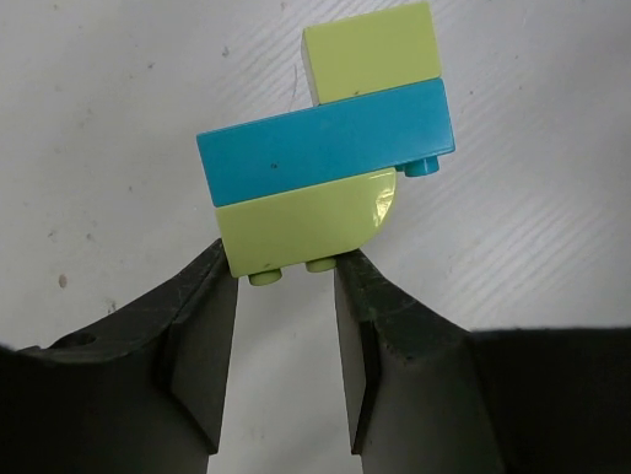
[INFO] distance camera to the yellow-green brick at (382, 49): 5 inches
